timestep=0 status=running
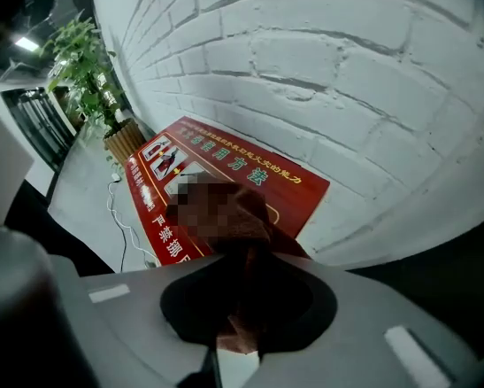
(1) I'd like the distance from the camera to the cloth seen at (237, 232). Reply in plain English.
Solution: About 10.2 centimeters.
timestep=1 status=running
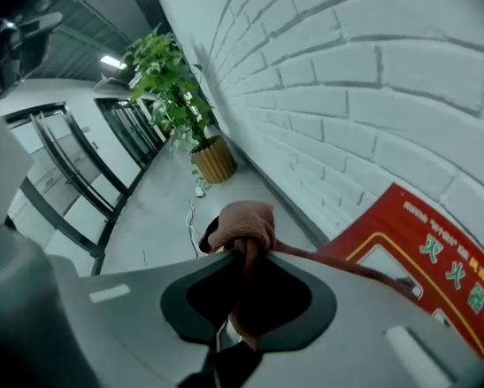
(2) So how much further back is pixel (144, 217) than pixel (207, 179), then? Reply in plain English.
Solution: It's 23.5 centimeters deeper.
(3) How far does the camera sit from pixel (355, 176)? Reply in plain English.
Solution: It's 20.4 centimeters away.
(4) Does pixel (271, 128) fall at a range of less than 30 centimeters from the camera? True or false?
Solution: false
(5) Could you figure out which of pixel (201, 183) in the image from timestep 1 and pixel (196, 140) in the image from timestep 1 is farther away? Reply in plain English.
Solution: My answer is pixel (201, 183) in the image from timestep 1.
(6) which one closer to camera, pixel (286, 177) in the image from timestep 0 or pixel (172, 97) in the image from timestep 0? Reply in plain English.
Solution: The nearer one is pixel (286, 177) in the image from timestep 0.
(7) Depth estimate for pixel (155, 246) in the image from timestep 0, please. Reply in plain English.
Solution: That's 12.8 centimeters.
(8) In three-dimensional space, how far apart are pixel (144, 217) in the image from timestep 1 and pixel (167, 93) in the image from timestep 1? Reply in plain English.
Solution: Roughly 151.1 centimeters in a straight line.
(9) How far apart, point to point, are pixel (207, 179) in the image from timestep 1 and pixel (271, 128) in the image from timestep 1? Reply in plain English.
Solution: It comes to 103.0 centimeters.
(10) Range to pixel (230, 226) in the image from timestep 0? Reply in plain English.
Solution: About 10.6 centimeters.
